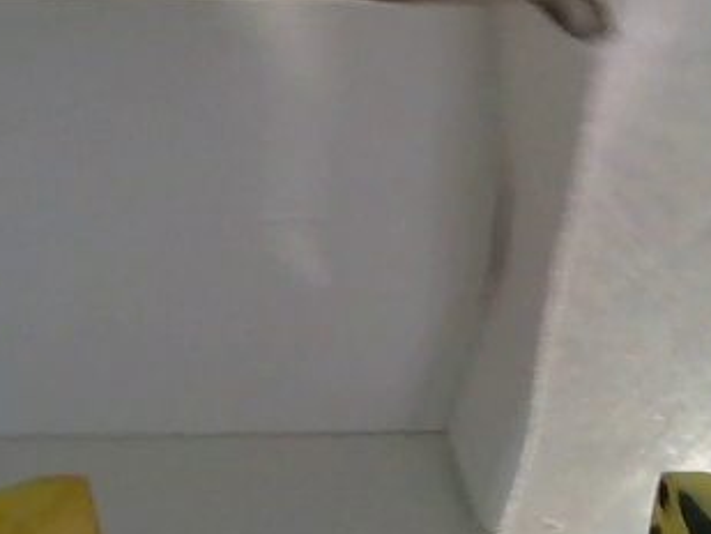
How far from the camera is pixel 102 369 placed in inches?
8.20

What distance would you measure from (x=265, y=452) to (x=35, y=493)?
0.144 m

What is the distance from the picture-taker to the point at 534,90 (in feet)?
0.531

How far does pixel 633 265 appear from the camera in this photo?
0.629 feet

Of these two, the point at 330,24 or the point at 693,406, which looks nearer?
the point at 330,24

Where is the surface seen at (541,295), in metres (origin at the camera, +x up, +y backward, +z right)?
(-0.006, -0.190, 0.039)

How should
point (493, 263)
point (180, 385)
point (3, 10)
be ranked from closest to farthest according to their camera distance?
point (3, 10), point (493, 263), point (180, 385)

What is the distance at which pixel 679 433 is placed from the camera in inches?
9.08

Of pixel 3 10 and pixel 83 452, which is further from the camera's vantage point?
pixel 83 452

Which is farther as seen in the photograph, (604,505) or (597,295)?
(604,505)

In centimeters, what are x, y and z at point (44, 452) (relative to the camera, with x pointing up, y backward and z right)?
(-4.5, -22.7, -7.6)

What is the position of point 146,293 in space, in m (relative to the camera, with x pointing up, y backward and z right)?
(-0.005, -0.193, -0.044)

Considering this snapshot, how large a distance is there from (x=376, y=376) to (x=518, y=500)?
6.4cm

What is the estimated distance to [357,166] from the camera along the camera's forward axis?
0.565ft

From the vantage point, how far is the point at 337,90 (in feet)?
0.527

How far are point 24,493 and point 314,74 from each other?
0.093 meters

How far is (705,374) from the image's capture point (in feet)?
0.708

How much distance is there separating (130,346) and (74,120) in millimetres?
60

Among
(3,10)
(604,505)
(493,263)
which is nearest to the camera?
(3,10)

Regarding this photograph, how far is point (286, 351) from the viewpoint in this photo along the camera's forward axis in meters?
0.206

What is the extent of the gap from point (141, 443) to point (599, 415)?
0.368 feet

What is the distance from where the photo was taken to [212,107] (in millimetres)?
162

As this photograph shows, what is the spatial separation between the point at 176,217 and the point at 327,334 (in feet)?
0.148
